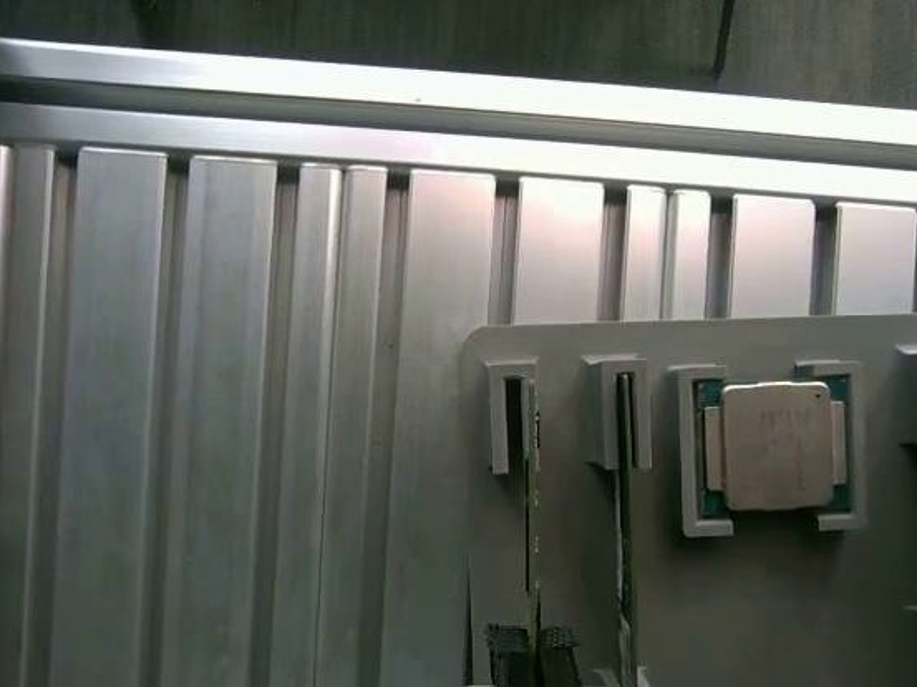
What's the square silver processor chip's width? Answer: 38 mm
